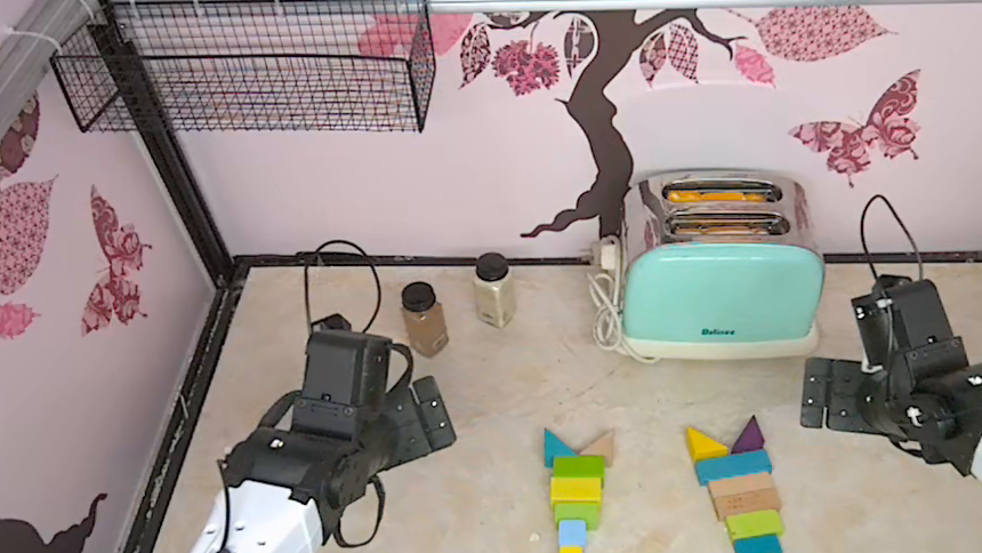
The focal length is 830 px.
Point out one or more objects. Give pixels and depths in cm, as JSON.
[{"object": "small natural wood block", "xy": [603, 446], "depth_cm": 102.0}, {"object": "natural wood block", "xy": [759, 486], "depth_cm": 99.2}, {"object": "long teal block", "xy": [758, 463], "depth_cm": 101.6}, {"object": "yellow triangular block", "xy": [698, 446], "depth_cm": 100.8}, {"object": "yellow rectangular block", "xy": [562, 491], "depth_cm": 96.9}, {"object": "green block", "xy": [566, 469], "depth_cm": 101.7}]
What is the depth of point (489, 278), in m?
1.10
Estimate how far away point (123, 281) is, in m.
1.03
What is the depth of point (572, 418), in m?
1.06
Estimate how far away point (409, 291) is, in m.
1.07
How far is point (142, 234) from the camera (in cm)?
106.6
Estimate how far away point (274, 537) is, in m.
0.52
